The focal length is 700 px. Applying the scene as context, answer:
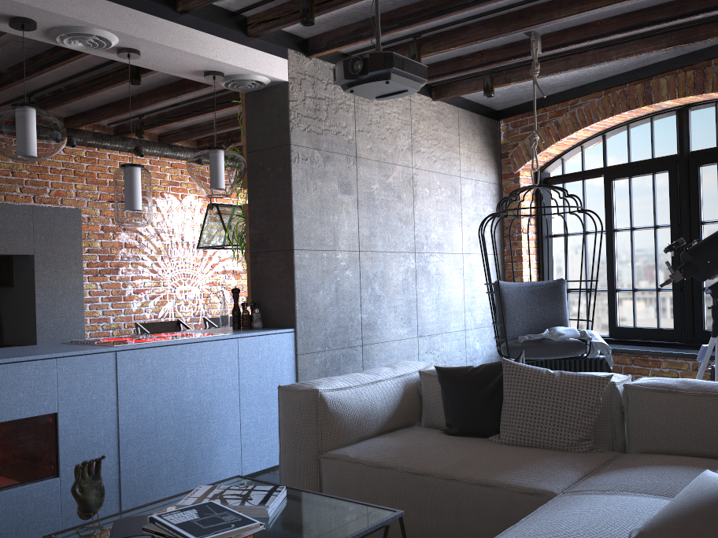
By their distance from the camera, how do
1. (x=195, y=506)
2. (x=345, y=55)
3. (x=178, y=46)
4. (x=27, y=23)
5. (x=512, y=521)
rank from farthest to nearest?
1. (x=345, y=55)
2. (x=178, y=46)
3. (x=27, y=23)
4. (x=512, y=521)
5. (x=195, y=506)

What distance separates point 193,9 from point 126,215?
115 cm

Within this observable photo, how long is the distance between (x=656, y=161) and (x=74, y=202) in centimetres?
514

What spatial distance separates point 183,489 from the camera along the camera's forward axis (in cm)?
370

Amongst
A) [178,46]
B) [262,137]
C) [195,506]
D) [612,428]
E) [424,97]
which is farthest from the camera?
[424,97]

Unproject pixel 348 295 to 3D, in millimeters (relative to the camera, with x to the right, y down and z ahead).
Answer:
(-74, 183, 4844)

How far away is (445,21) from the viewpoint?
4378mm

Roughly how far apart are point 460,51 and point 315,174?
4.58 ft

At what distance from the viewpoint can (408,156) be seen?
5502 mm

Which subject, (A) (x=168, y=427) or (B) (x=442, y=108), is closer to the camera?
(A) (x=168, y=427)

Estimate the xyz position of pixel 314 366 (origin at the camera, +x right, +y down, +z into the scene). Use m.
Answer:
(-0.29, 0.63, 4.54)

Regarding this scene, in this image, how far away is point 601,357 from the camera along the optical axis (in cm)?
559

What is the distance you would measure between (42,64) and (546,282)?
3.71 m

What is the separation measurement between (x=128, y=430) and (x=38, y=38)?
2038mm

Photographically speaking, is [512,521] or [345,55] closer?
[512,521]

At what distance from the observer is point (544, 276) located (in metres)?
6.64

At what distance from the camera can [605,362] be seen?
18.2 feet

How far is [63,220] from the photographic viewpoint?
566 centimetres

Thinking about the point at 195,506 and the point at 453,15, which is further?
the point at 453,15

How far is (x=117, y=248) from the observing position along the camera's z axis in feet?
22.4

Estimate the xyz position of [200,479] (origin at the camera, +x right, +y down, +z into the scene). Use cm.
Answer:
(-87, 115, 379)

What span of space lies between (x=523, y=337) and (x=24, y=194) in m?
4.46

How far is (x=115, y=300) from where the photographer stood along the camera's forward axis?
6.79m
